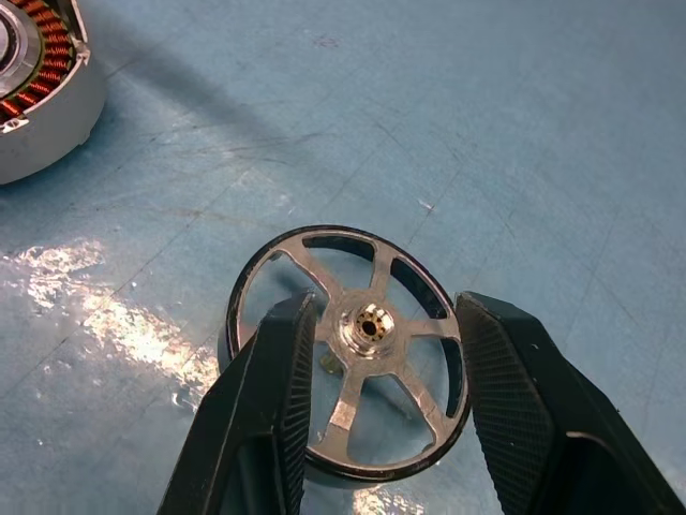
Q1. Range to the spoked rotor at (368, 325)?
a. 11.1 inches
b. 5.3 inches
A1. b.

Q2. Compute the depth of pixel (274, 373) in camera coordinates.
a. 6.3 inches
b. 4.1 inches
c. 2.7 inches
A2. c.

Q3. What's the camera depth reading for pixel (87, 253)?
a. 5.6 inches
b. 0.7 inches
c. 2.8 inches
d. 1.4 inches
A3. a.

Q4. For this image, determine the depth of pixel (427, 321).
a. 2.9 inches
b. 5.5 inches
c. 0.8 inches
d. 1.6 inches
A4. b.

Q5. I need to know: is pixel (519, 248) nearer the camera than pixel (208, 399) is?
a. Yes
b. No
A5. b.

Q6. Tell me the distance between pixel (420, 161) and pixel (427, 321).
a. 2.1 inches
b. 4.3 inches
A6. b.

Q7. Under 2 inches from the camera, pixel (483, 310)?
a. No
b. Yes
A7. a.

Q8. How far apart are pixel (274, 373) and the spoked rotor at (368, 325) in real space, point to point?
a. 10.4 inches
b. 4.2 inches
c. 2.7 inches
d. 6.6 inches
A8. c.

